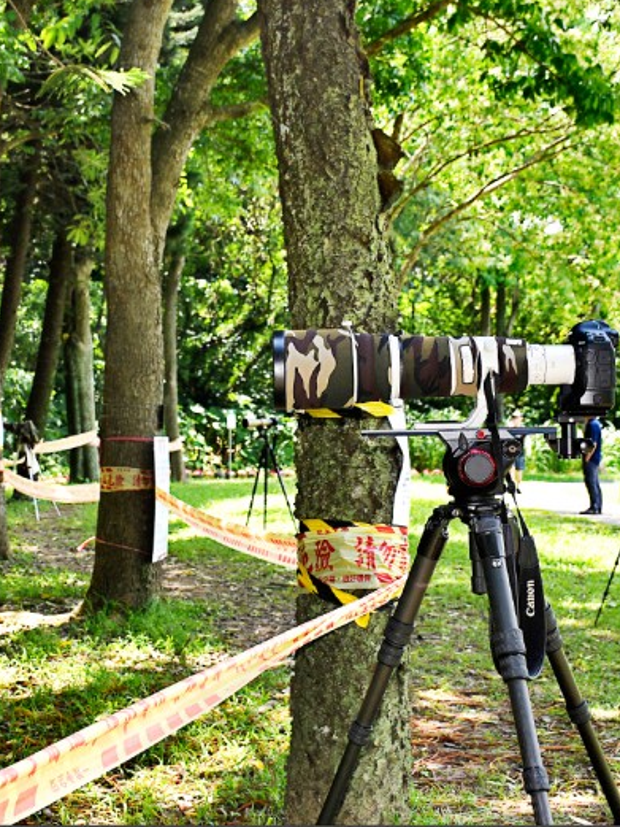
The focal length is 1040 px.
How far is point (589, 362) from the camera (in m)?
2.379
